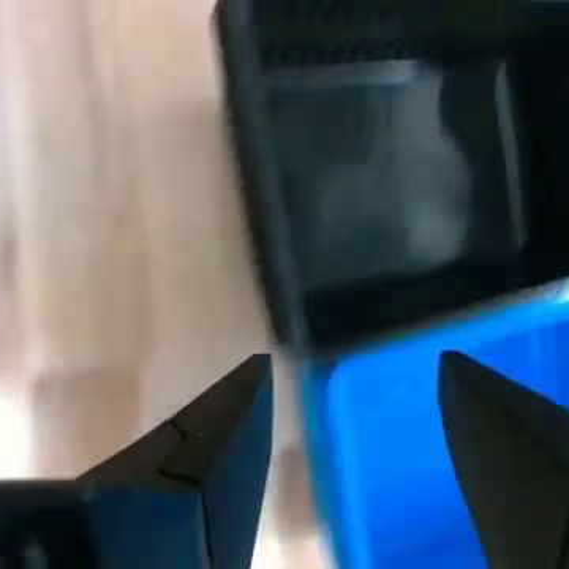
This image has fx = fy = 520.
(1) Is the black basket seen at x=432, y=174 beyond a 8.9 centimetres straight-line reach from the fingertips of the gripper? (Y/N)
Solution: Y
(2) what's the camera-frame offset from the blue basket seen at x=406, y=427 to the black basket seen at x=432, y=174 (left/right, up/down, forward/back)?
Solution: Right 1.1 centimetres / up 11.4 centimetres / back 0.4 centimetres
